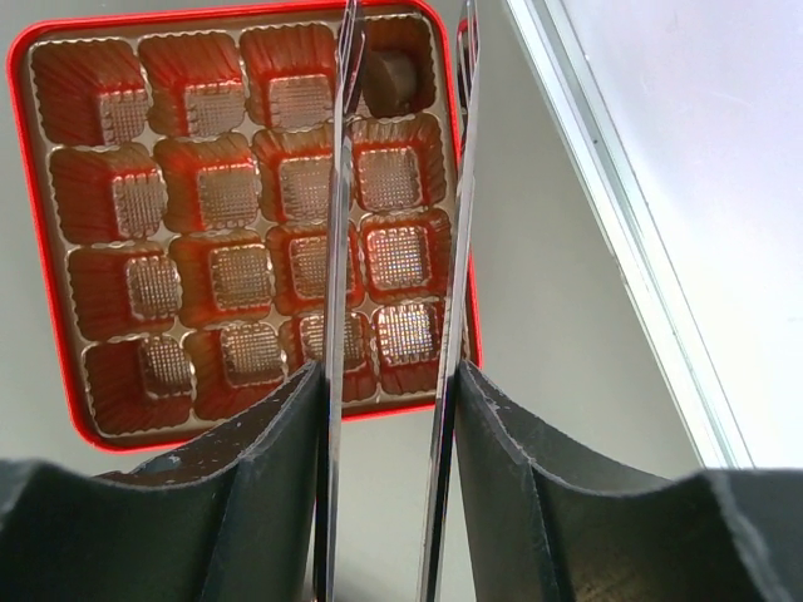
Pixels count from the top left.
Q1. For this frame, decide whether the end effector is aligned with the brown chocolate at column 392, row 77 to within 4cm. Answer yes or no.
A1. Yes.

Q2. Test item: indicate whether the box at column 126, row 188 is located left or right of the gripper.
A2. left

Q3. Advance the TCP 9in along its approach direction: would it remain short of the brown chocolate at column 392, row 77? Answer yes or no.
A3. No.

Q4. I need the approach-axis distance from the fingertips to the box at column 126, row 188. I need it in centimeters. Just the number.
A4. 13

